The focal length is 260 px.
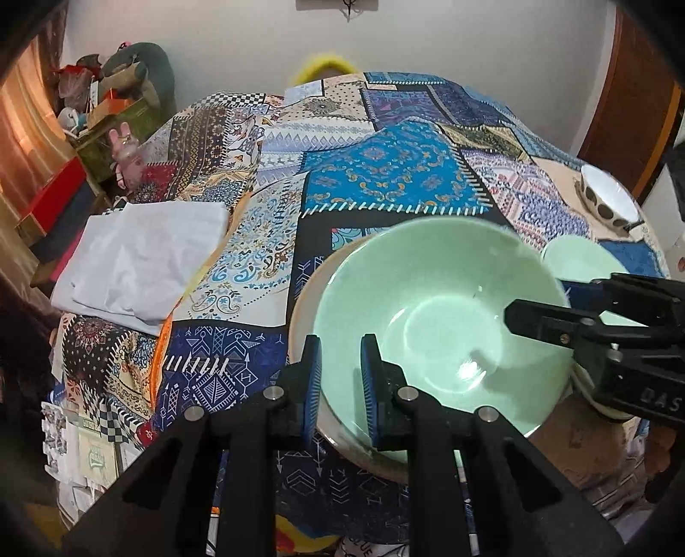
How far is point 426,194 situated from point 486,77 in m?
1.640

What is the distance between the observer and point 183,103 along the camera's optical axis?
108.1cm

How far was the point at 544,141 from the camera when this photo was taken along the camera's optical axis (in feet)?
1.667

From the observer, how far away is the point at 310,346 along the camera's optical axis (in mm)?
106

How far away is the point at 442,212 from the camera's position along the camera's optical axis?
0.878 ft

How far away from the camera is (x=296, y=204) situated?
296 millimetres

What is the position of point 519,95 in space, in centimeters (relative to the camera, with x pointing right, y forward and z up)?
(121.3, 117.9, 125.0)

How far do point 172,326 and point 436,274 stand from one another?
0.221m

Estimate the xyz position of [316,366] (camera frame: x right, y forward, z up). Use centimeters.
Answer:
(-1.1, 9.9, -3.5)

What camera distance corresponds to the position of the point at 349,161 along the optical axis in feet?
1.084

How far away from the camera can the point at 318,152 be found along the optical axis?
45.3 centimetres

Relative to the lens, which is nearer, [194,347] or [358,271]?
[358,271]

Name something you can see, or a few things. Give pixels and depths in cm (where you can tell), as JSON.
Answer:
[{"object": "folded white cloth", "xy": [137, 257], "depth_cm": 40.0}, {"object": "spotted white bowl", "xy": [608, 202]}, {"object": "patchwork cloth", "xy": [385, 180], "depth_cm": 30.1}, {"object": "mint green bowl", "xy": [441, 326], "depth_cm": 15.0}, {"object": "beige plate", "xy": [306, 296]}]

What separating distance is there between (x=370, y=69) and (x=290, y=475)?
1626 millimetres

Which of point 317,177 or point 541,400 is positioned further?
point 317,177

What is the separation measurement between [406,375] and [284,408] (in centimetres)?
8.2

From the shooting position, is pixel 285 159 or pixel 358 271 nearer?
pixel 358 271

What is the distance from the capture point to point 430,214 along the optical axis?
265 mm
